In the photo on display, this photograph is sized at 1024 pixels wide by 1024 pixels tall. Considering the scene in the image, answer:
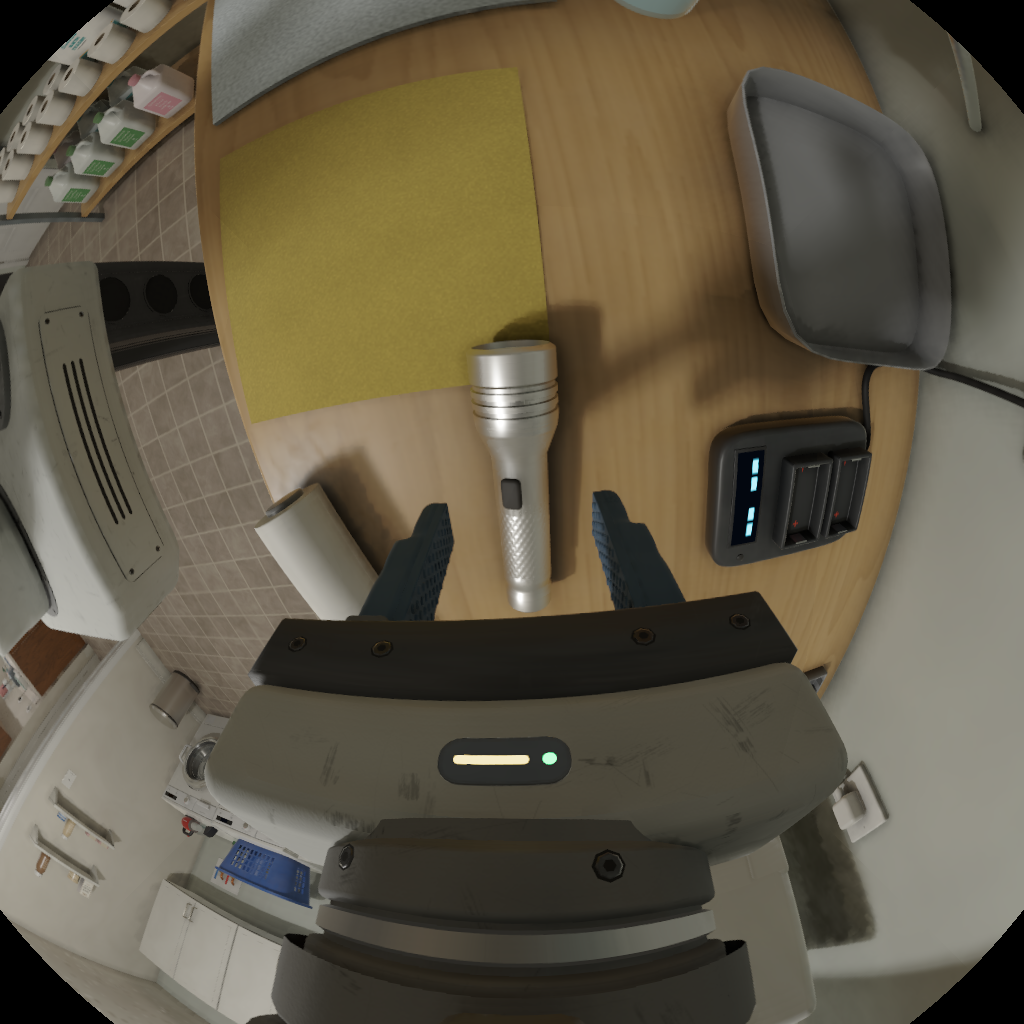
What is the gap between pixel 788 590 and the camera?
275 mm

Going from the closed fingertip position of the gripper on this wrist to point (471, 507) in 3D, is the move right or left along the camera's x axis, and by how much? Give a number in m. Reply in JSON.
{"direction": "left", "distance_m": 0.029}

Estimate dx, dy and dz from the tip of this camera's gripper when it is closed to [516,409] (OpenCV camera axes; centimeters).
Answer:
(-0.2, -4.9, 1.0)

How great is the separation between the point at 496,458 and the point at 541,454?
0.023 metres

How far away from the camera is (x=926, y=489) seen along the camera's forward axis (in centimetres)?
19.8

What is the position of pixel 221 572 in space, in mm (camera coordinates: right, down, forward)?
(-1315, 274, 1415)

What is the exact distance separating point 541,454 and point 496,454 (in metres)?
0.023

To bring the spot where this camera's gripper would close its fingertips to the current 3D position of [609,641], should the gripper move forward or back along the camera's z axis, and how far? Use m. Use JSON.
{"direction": "back", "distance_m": 0.096}

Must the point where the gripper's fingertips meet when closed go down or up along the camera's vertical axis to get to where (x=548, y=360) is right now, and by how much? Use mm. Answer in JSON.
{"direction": "up", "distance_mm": 72}

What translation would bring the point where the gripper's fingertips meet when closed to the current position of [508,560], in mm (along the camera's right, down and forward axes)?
(-6, 27, 68)

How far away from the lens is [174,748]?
5.594 feet

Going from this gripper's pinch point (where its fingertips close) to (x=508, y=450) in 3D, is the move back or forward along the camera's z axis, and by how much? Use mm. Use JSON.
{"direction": "forward", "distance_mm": 25}

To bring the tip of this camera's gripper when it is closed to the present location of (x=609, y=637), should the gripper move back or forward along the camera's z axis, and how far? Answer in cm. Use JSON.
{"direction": "back", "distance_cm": 9.5}

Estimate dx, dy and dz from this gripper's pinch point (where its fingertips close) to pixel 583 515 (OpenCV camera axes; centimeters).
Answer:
(4.2, 0.0, 8.3)

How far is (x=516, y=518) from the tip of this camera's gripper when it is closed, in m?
0.048

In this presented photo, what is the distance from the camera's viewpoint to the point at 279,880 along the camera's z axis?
1.124 meters

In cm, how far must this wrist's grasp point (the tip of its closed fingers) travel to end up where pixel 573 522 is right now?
9.3

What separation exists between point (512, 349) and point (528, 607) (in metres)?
0.157

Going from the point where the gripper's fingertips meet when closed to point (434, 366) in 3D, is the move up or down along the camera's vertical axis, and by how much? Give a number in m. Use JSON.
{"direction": "up", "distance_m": 0.083}

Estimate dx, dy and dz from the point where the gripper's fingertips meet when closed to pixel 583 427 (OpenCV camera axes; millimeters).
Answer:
(38, -51, 57)
